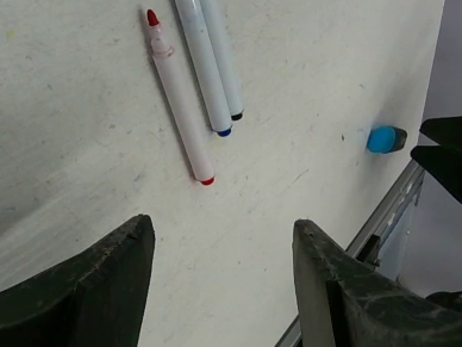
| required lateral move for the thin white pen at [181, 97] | left |
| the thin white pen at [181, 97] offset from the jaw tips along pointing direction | 6 centimeters |
